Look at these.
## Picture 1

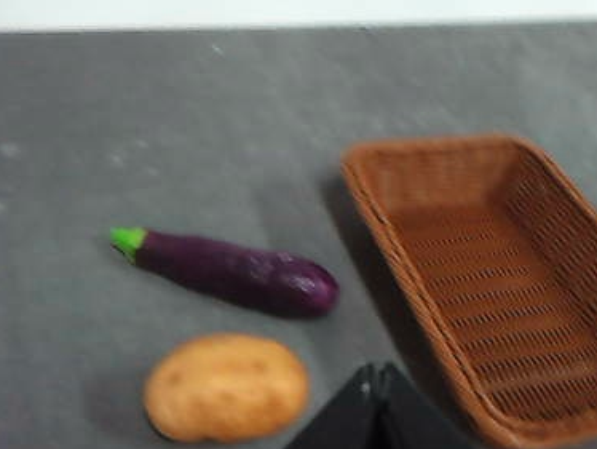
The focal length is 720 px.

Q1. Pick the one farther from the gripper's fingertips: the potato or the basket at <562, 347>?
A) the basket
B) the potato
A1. A

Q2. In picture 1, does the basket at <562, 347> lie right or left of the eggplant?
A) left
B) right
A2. B

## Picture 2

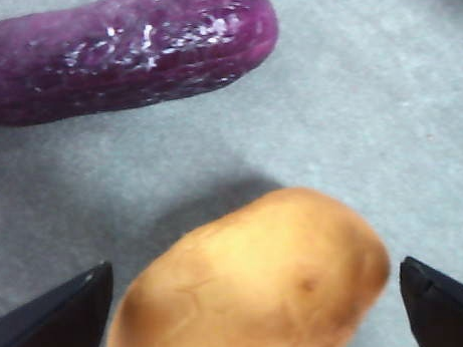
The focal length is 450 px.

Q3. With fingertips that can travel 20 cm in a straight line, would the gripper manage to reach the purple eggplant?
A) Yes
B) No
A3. A

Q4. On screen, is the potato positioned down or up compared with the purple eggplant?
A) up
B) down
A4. B

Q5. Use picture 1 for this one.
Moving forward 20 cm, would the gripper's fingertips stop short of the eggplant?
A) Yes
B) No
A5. A

